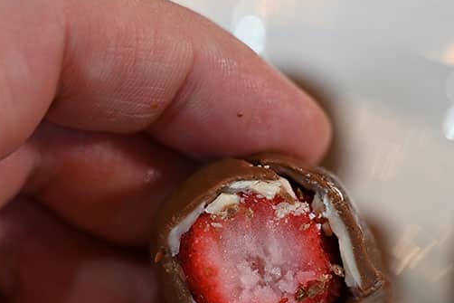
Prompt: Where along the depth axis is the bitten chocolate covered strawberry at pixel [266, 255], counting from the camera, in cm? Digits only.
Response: 22.0

